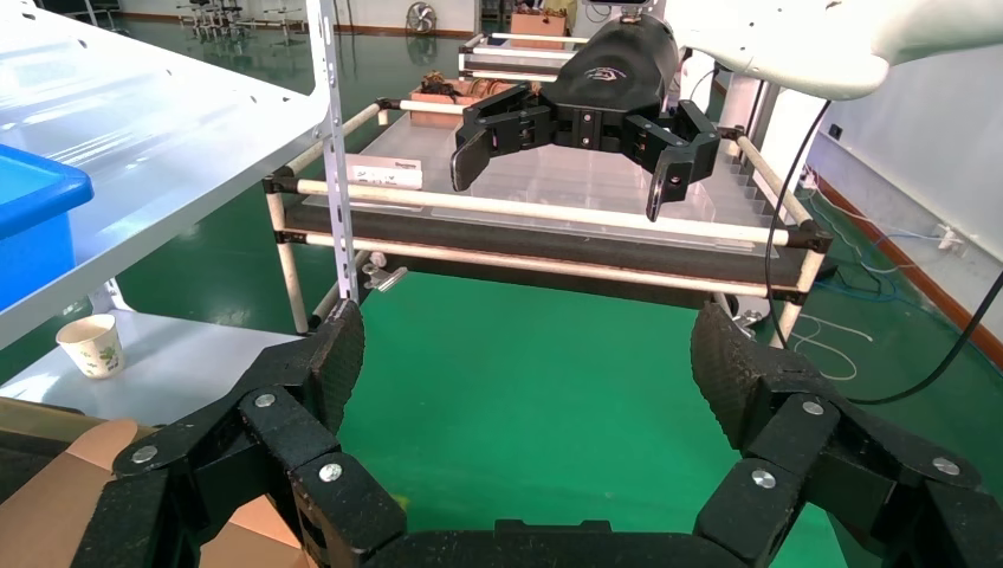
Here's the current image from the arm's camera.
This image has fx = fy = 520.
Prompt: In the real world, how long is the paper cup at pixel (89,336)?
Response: about 91 millimeters

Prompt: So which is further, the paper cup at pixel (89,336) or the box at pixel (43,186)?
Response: the paper cup

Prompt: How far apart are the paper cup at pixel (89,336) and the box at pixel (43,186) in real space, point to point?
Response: about 594 millimeters

